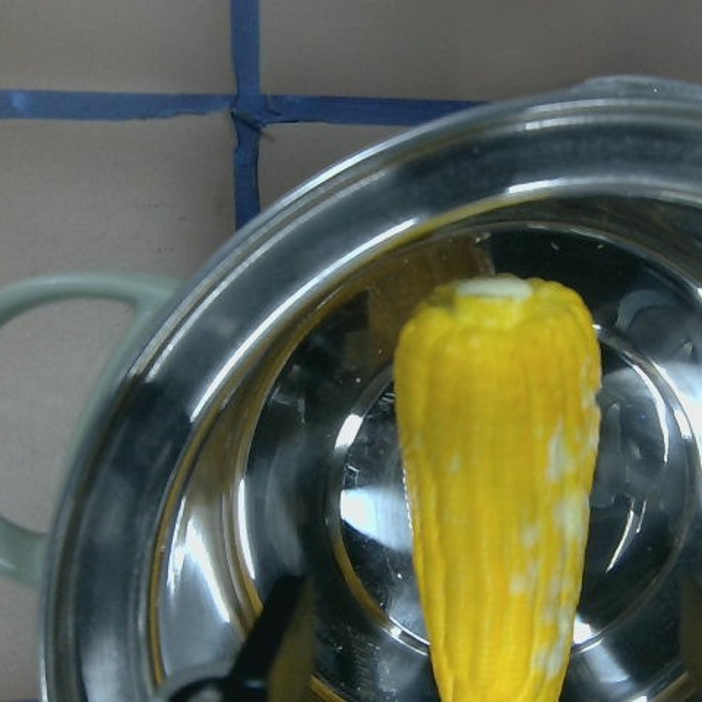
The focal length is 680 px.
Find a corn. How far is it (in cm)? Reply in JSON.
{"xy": [499, 357], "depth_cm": 17.4}
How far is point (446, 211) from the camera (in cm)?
13.9
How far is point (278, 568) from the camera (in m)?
0.227
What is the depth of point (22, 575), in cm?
14.5
